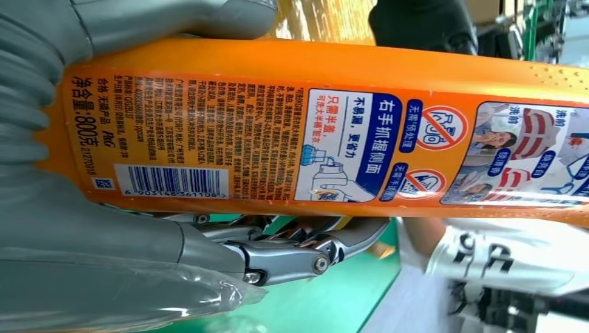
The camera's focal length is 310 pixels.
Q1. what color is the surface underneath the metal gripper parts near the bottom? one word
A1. green

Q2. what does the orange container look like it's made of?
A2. smooth, shiny plastic

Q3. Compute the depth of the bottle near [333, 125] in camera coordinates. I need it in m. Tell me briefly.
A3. The scene depth at the bottle near [333, 125] is 0.095m.

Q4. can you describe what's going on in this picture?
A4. a grey robotic gripper is at the left and bottom of the view, right up against an orange container covered in chinese text, with a barcode and picture labels. behind it there's a green surface, and someone in a white top with dark lettering is off to the right, a bit blurry.

